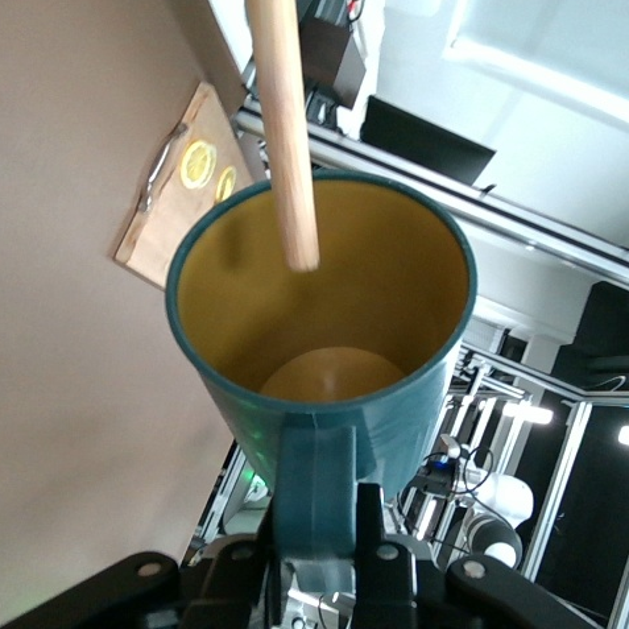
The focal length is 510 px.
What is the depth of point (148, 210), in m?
0.59
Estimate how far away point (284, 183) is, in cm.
13.0
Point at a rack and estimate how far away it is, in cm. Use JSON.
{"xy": [394, 164], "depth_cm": 72.6}
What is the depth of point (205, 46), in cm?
59.0
